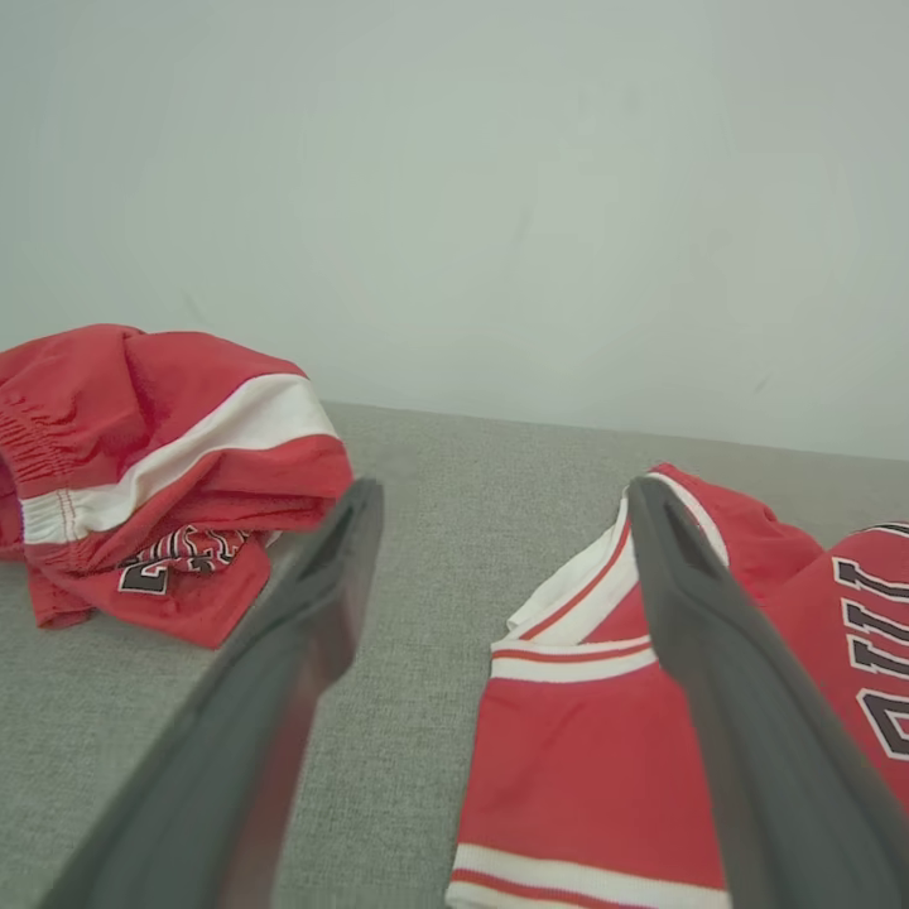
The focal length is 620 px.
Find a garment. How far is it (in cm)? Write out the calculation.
Location: (124, 450)
Edges: (105, 612), (139, 331)
Span in pixels = sqrt((139 - 105)^2 + (612 - 331)^2) = 283 px
Physical span ≈ 11.9 cm
Depth = focal length * physical span / span in pixels = 620 * 11.9 / 283 = 26.1 cm
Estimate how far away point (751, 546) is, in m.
0.30
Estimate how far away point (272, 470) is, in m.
0.27
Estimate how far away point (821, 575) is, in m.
0.26
